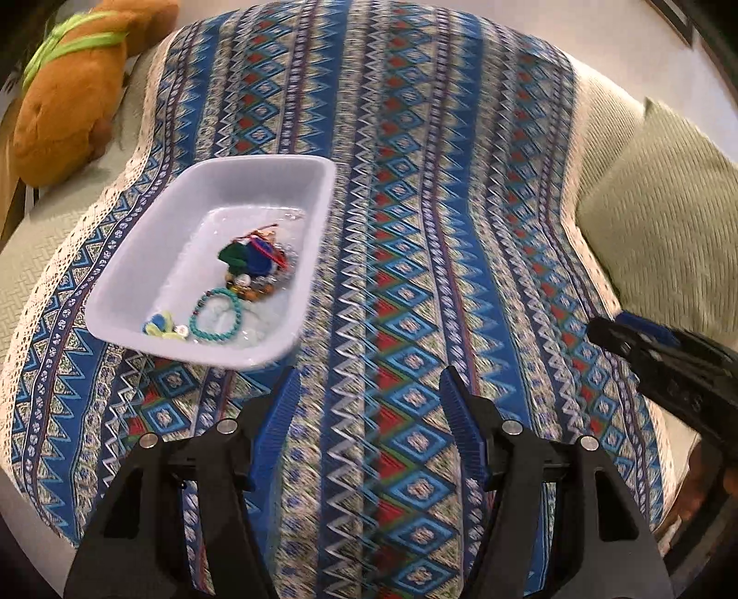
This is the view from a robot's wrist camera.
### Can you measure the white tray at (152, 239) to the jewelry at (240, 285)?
12.1 cm

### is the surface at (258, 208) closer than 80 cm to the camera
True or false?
true

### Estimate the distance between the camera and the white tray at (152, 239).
23.8 cm

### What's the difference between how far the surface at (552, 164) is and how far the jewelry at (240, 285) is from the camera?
10.6 cm

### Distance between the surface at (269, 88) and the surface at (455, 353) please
41.4 cm

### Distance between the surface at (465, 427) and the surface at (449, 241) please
29.2 cm

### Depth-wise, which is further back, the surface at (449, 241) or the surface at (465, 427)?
the surface at (449, 241)

